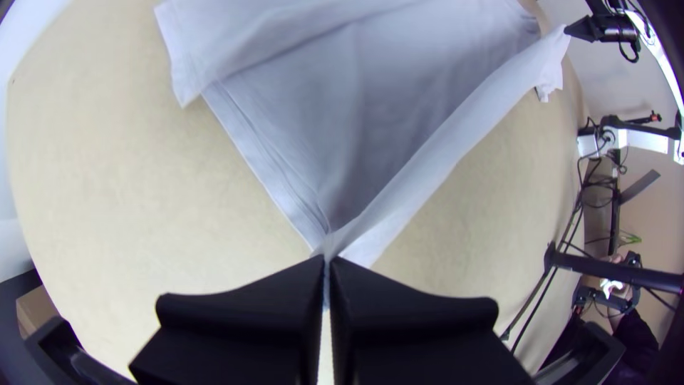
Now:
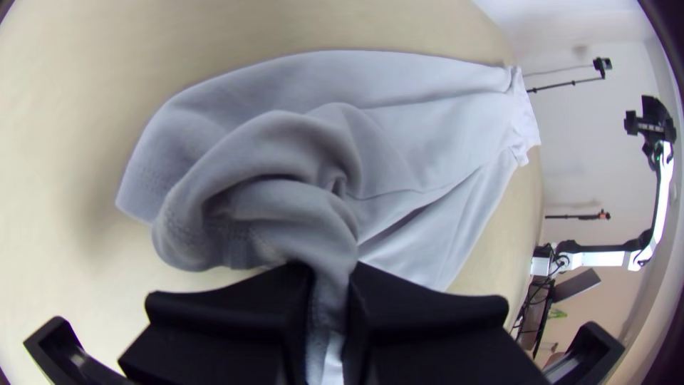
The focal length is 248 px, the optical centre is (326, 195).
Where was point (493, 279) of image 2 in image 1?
[508, 121]
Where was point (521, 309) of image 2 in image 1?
[580, 196]
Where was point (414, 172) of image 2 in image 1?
[341, 9]
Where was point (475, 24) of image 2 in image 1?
out of view
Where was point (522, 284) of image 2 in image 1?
[571, 162]
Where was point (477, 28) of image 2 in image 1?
out of view
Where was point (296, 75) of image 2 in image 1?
out of view
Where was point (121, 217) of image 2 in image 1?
[164, 60]
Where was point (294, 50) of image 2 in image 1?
out of view
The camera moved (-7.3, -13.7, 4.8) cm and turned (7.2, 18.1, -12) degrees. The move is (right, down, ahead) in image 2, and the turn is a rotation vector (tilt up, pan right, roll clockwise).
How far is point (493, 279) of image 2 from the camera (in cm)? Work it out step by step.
Match in image 1: (508, 121)
Lens distortion: too large to triangulate
Depth ≈ 27.3 cm
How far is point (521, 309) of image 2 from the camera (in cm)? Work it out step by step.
Match in image 1: (580, 196)
Lens distortion: too large to triangulate
Depth ≈ 44.6 cm
